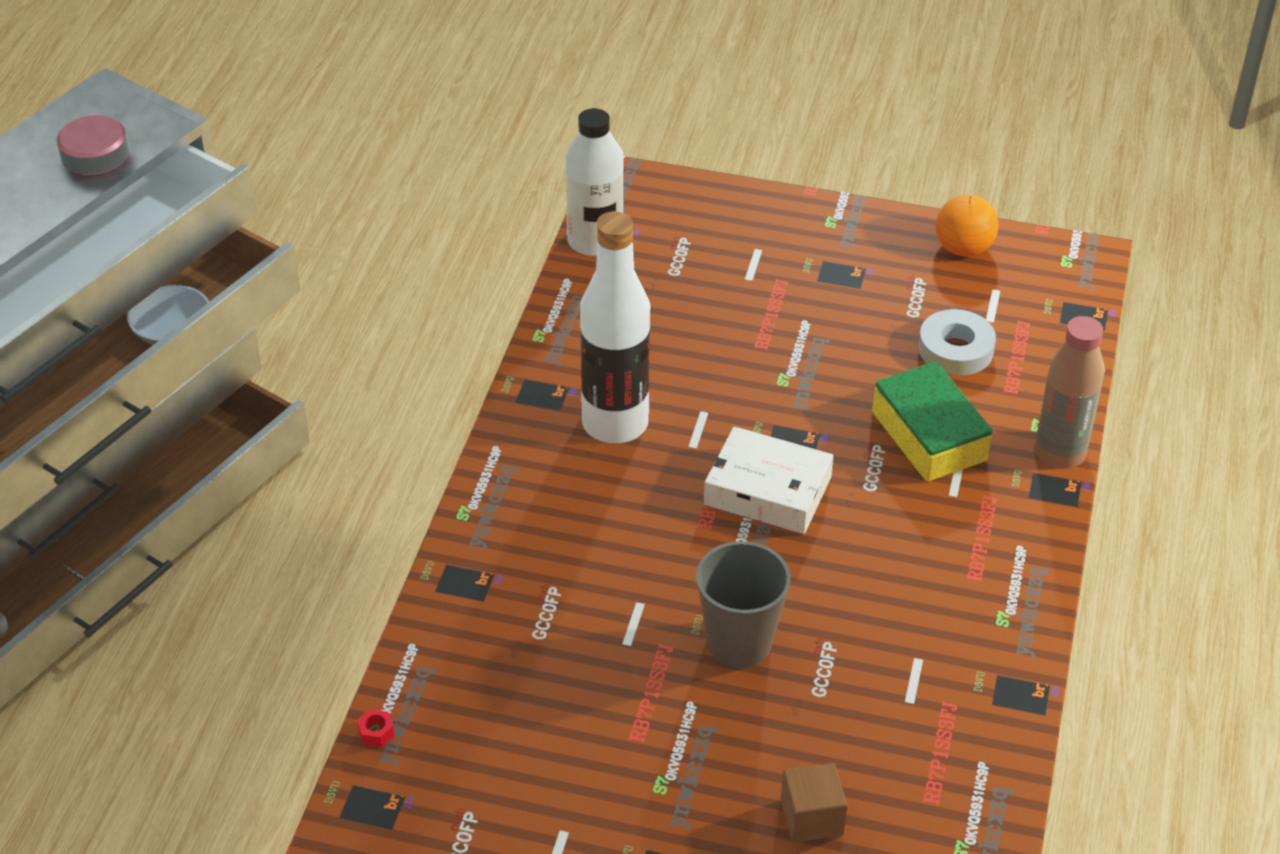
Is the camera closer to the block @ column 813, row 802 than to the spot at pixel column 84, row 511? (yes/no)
yes
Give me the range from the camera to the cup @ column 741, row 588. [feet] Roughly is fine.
6
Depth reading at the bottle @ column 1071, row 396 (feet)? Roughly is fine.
6
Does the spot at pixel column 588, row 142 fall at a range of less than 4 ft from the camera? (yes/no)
no
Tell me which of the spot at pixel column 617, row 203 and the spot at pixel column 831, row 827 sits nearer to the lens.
spot at pixel column 831, row 827
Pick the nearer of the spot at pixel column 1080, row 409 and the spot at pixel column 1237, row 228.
spot at pixel column 1080, row 409
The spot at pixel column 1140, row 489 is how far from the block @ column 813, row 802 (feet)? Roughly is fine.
5
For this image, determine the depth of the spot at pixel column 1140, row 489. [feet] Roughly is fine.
10
